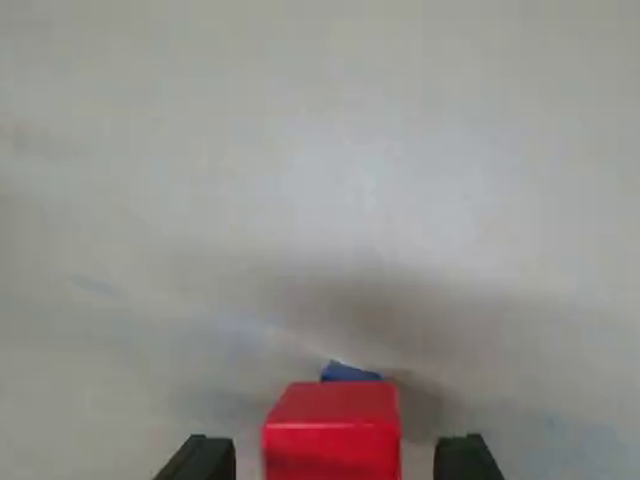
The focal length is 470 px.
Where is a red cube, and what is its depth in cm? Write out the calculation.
Location: (330, 433)
Edges: (264, 465), (399, 465)
Size in pixels = 399 - 264 = 135 px
Real size: about 4.7 cm
Depth = focal length * real size / size in pixels = 470 * 4.7 / 135 = 16.4 cm
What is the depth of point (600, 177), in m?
0.251
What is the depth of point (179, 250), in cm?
26.5
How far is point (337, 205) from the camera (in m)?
0.259
